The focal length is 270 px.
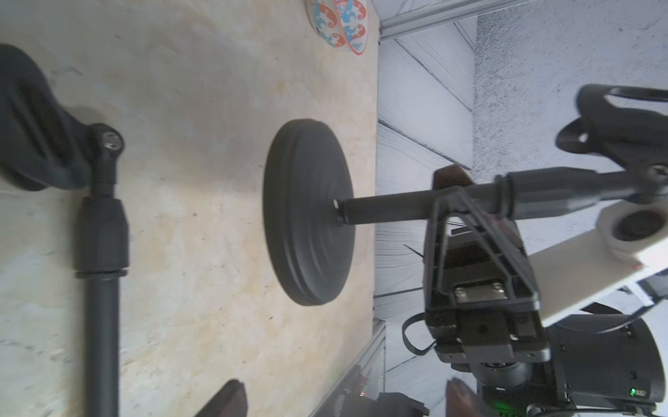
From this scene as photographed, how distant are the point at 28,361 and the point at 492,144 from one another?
75.2 cm

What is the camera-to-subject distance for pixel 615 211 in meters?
0.151

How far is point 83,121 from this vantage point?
16.7cm

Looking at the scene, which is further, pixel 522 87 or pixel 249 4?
pixel 522 87

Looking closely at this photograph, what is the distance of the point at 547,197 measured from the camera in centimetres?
13.3

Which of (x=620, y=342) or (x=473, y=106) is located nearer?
(x=620, y=342)

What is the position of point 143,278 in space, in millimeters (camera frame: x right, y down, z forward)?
(-136, 48, 191)

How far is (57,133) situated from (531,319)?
0.871 ft

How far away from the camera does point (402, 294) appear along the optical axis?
717mm

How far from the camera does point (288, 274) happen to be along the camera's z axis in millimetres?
131

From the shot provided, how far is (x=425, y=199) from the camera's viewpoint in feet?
0.509

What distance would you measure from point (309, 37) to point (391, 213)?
32.3 cm

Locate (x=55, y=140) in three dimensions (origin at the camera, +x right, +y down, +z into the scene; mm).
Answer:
(-136, -30, 137)

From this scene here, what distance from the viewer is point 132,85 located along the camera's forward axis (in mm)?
191

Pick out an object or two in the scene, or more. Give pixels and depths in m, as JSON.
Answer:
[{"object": "mic clip", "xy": [643, 121], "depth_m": 0.140}, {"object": "upright black pole", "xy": [385, 207], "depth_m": 0.164}]

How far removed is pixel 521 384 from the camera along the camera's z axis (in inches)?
8.40

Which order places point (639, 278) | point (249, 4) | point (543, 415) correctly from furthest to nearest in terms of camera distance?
point (249, 4), point (543, 415), point (639, 278)

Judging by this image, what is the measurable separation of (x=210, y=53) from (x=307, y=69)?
164 millimetres
